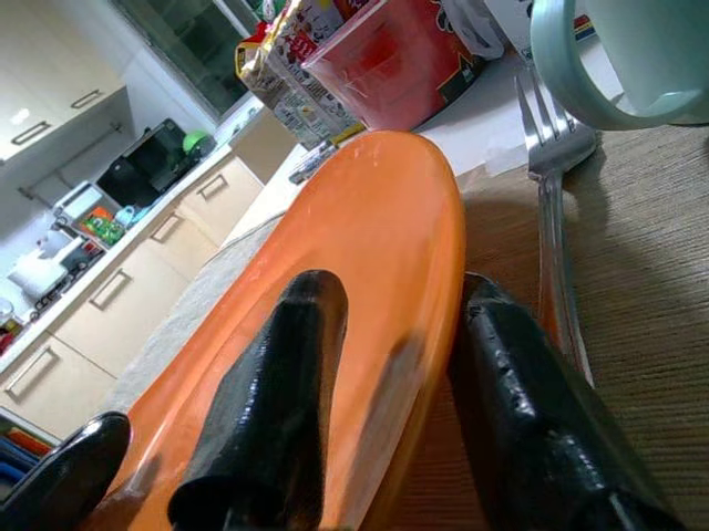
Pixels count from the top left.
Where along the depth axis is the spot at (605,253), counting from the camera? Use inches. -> 4.9 in
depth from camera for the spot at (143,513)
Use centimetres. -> 18.9 cm
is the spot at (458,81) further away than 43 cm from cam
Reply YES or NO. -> NO
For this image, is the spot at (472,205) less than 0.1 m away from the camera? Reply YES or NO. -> NO
